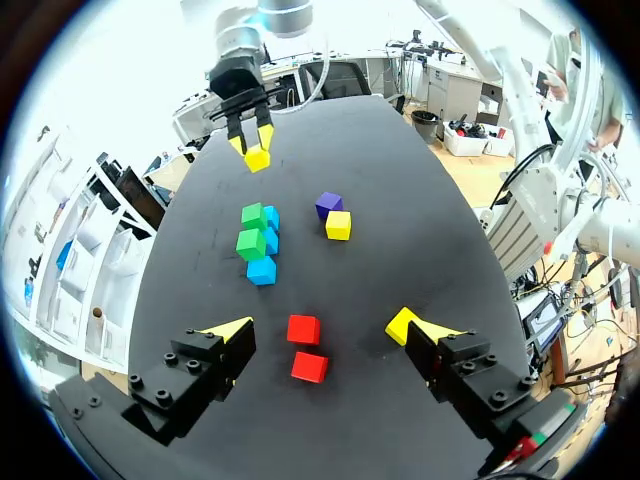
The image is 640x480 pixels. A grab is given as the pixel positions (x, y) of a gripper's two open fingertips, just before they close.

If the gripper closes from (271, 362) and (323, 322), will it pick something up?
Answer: No

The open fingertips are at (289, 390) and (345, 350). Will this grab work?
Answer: Yes

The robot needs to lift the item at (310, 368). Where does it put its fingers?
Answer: [[291, 361], [335, 372]]

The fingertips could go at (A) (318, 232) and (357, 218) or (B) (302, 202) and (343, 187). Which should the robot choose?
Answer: A

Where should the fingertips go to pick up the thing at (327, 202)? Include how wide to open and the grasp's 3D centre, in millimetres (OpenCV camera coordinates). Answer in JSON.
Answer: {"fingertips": [[309, 216], [360, 223]], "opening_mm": 83, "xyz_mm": [6, -38, 322]}

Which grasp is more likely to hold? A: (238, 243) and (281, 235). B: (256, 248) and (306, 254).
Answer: A

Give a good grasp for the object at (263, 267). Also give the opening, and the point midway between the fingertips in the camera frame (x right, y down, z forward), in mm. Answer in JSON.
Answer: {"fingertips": [[240, 230], [279, 256]], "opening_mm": 89, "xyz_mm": [-103, -2, 291]}

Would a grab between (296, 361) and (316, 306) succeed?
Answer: No

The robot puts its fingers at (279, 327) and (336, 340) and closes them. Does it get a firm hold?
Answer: Yes

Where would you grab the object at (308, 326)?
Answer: [[286, 330], [328, 334]]

